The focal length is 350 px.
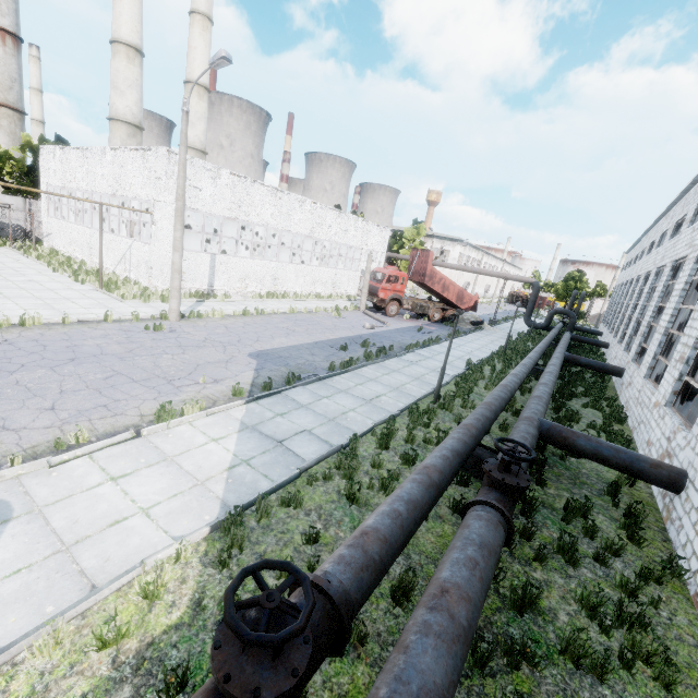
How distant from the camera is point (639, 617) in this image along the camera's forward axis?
16.4 ft

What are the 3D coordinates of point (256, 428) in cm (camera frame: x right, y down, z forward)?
(-223, 191, 845)

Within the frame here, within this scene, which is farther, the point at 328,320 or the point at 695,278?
the point at 328,320

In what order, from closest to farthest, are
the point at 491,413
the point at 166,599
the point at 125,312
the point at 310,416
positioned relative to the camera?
the point at 166,599
the point at 491,413
the point at 310,416
the point at 125,312

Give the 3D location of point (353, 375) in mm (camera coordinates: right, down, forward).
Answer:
(189, 1027, 13414)

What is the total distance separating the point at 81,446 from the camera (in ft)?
21.8

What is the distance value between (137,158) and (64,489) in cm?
2116

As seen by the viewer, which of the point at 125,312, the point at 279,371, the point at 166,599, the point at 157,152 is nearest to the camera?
the point at 166,599

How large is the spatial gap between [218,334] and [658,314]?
69.0 feet

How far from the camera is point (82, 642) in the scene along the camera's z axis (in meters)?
3.70

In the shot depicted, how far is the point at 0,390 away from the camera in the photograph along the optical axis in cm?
795

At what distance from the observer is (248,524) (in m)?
5.62

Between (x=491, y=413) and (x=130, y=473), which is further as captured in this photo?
(x=491, y=413)

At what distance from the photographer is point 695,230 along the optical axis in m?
14.6

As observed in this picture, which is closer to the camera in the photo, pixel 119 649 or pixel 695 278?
pixel 119 649

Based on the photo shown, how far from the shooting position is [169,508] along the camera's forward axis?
18.5 feet

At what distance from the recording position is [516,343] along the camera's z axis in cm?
2747

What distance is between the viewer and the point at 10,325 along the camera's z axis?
11703 mm

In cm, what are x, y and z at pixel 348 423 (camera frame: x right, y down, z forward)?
(-1, 205, 956)

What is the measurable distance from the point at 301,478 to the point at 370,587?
3451mm

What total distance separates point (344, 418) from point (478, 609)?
252 inches

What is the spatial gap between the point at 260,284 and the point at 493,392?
20642 mm

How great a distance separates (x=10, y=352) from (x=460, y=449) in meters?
12.3
